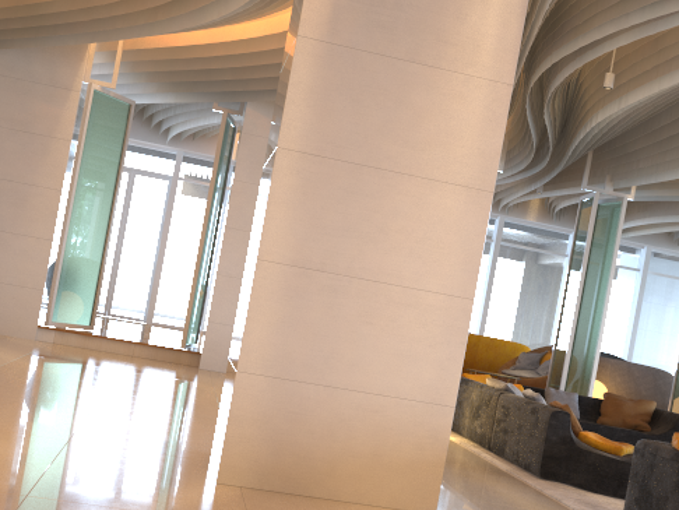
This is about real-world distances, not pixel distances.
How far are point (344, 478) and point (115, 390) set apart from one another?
485 cm

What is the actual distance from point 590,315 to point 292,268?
11616 mm

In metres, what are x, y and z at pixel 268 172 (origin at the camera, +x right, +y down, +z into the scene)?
(-0.40, -0.47, 7.30)

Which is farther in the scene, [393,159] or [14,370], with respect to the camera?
[14,370]

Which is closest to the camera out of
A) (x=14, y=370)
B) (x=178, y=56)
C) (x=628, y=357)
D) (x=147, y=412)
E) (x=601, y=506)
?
(x=601, y=506)

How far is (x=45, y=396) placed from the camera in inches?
390

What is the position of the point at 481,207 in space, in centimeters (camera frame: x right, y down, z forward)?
(81, -27, 707)

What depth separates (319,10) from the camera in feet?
22.9

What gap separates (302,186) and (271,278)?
537 mm

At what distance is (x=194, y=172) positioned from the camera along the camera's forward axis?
79.0 ft

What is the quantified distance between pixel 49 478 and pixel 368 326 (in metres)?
1.89

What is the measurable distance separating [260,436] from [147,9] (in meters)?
7.24

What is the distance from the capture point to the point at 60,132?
1652 centimetres

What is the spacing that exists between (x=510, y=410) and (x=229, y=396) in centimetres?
436

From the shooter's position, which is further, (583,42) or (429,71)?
(583,42)

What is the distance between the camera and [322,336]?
22.8 feet

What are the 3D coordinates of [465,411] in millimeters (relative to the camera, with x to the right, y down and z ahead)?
(1279, 1588, 12467)

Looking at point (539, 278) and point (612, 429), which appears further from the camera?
point (539, 278)

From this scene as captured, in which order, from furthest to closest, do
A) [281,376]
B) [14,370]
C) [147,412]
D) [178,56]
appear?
1. [178,56]
2. [14,370]
3. [147,412]
4. [281,376]

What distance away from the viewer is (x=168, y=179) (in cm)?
2400

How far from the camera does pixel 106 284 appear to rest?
2384 cm

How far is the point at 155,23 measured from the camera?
518 inches

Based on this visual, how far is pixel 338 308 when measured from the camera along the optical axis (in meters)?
6.95
